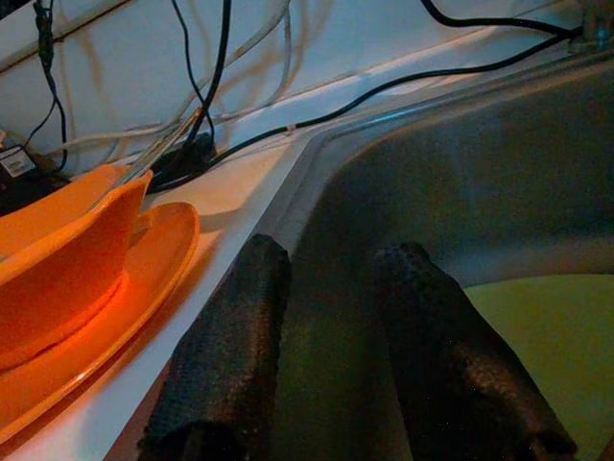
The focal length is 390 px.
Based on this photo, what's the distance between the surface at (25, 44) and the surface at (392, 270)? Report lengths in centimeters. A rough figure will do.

About 58 cm.

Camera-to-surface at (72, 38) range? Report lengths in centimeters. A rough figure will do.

About 47 cm.

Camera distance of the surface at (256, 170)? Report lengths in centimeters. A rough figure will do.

About 37 cm.

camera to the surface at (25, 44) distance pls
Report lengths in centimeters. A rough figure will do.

About 47 cm.

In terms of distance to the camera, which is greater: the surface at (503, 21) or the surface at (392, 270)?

The surface at (503, 21).

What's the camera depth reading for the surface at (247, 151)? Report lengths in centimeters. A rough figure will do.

About 45 cm.

